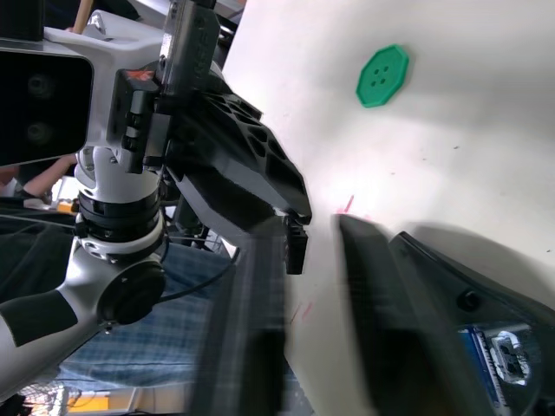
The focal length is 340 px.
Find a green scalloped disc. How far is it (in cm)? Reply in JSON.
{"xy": [381, 75], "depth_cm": 24.6}
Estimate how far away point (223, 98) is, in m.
0.142
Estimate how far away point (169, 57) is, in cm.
12.9
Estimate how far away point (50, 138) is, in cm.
12.8
